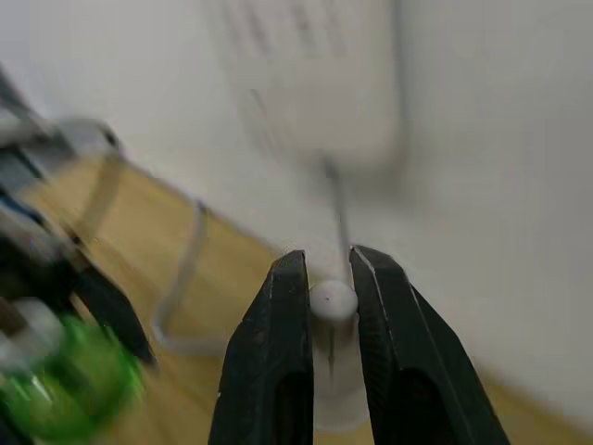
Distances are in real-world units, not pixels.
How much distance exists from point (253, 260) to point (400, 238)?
0.652 feet

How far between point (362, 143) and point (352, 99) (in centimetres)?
2.5

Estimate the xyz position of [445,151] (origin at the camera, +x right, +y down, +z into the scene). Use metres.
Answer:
(0.077, -0.038, 0.186)

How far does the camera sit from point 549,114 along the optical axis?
145mm

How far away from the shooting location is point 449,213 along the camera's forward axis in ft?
0.688

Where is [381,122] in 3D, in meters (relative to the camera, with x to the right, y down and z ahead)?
(0.042, -0.050, 0.178)

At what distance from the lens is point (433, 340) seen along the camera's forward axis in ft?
0.214

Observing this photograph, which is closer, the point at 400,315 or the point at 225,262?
the point at 400,315

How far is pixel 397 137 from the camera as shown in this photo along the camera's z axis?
0.192m

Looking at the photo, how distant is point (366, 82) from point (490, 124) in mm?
60

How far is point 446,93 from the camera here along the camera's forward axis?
0.547ft

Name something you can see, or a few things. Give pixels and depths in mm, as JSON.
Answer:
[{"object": "white mosquito repellent heater", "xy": [331, 300], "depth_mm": 83}]

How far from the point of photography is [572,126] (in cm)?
14.3

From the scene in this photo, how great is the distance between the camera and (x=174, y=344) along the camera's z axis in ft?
1.124

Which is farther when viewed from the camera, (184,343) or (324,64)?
(184,343)

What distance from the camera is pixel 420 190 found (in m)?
0.213

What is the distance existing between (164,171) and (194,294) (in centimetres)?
20.0

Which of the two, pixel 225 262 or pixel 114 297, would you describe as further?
pixel 225 262
